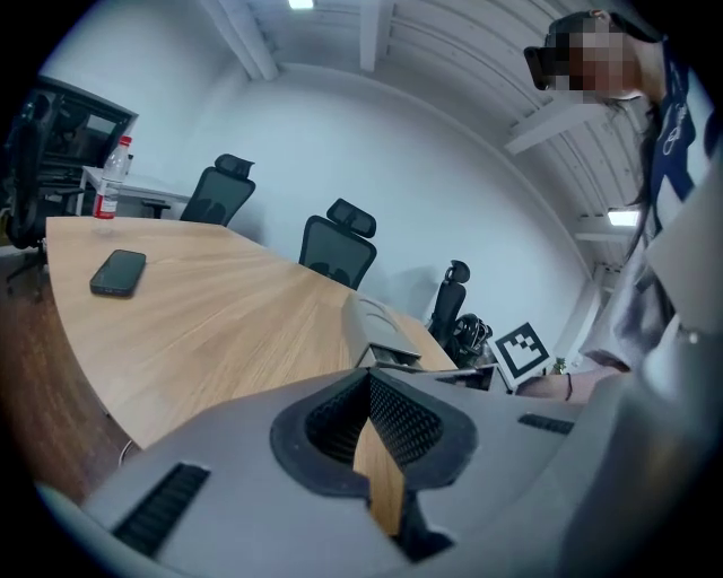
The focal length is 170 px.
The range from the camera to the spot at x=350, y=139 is 132.5 cm.
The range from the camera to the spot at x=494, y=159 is 135.3 cm.
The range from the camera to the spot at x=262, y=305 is 32.9 cm.
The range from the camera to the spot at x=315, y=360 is 26.1 cm.
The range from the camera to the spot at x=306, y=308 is 41.9 cm.
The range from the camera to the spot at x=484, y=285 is 169.2 cm.
